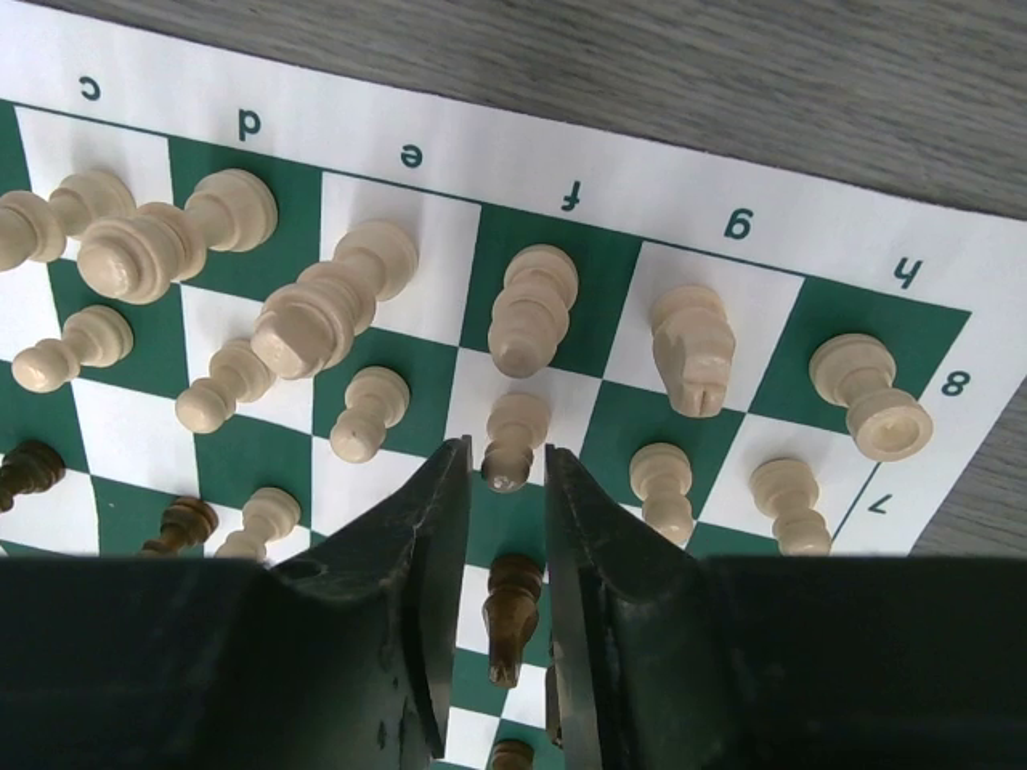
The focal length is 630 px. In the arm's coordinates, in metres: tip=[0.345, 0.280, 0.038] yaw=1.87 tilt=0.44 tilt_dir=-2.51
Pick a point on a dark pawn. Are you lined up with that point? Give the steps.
Dark pawn: at (29, 469)
Going straight down, the gripper lands at: (504, 460)
Error right in the image: about -0.147 m
Error up in the image: about -0.025 m
Image right, in the arm's axes = (cos(yaw), sin(yaw)) = (cos(1.87), sin(1.87)) = (-0.295, 0.956)
Image up, in the arm's axes = (-sin(yaw), cos(yaw)) = (-0.956, -0.295)
Move = error right * image right + error up * image up = -0.147 * (-0.295, 0.956) + (-0.025) * (-0.956, -0.295) = (0.067, -0.133) m
Goal = tip + move = (0.345, 0.280) + (0.067, -0.133) = (0.412, 0.147) m
Length of the move = sqrt(0.067^2 + (-0.133)^2) = 0.149 m
Lined up (within 0.02 m)? 0.149 >= 0.02, so no
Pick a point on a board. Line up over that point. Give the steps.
Board: at (811, 260)
Going straight down, the gripper lands at: (504, 460)
Error right in the image: about 0.065 m
Error up in the image: about 0.047 m
Image right, in the arm's axes = (cos(yaw), sin(yaw)) = (cos(1.87), sin(1.87)) = (-0.295, 0.956)
Image up, in the arm's axes = (-sin(yaw), cos(yaw)) = (-0.956, -0.295)
Move = error right * image right + error up * image up = 0.065 * (-0.295, 0.956) + 0.047 * (-0.956, -0.295) = (-0.064, 0.048) m
Goal = tip + move = (0.345, 0.280) + (-0.064, 0.048) = (0.281, 0.328) m
Length of the move = sqrt((-0.064)^2 + 0.048^2) = 0.080 m
Already lined up (within 0.02 m)? 0.080 >= 0.02, so no
